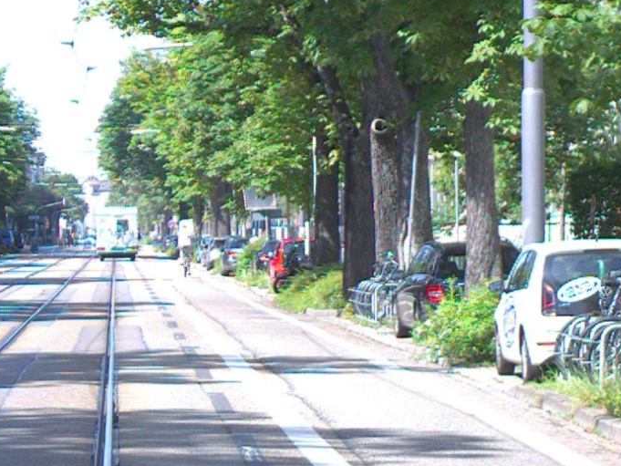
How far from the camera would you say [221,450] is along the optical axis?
21636mm

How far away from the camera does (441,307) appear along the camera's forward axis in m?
44.8

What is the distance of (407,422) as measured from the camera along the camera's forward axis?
25.3 m

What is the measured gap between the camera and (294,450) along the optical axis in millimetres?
21988

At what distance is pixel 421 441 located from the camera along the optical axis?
2318 cm

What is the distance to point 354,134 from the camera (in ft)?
240

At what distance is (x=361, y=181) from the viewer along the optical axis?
240 feet
